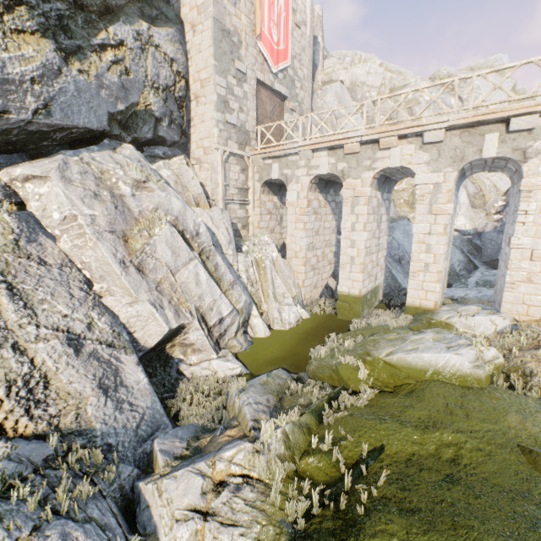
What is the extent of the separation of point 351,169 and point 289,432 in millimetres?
10509

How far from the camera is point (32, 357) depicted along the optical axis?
18.3 ft

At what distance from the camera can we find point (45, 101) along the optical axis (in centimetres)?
722

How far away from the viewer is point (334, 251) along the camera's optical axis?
16.8m

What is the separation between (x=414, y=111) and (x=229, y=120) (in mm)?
19406

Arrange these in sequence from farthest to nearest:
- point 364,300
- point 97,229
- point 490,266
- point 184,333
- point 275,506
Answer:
1. point 490,266
2. point 364,300
3. point 184,333
4. point 97,229
5. point 275,506

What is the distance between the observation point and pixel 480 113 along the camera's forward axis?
28.9 ft

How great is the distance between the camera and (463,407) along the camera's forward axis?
18.3 ft

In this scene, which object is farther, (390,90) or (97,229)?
(390,90)

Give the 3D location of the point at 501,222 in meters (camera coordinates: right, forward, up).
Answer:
(17.07, 19.97, 3.53)

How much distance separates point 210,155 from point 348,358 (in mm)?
11226

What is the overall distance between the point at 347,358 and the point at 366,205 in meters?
7.09

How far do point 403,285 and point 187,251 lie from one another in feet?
44.2

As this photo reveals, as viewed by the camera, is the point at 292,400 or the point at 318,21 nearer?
the point at 292,400

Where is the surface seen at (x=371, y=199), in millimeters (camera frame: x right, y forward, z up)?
(4481, 12000, 3169)

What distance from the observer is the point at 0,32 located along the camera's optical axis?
6457 millimetres

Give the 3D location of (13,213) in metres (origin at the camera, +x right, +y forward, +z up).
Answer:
(-6.63, 6.97, 1.47)

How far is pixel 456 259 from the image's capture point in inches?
780

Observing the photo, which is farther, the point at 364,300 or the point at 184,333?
the point at 364,300

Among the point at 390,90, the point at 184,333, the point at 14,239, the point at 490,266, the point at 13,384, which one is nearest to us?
the point at 13,384

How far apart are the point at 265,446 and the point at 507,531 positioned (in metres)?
3.38

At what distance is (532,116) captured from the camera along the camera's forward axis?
8156 millimetres

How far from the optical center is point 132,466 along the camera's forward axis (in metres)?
5.71
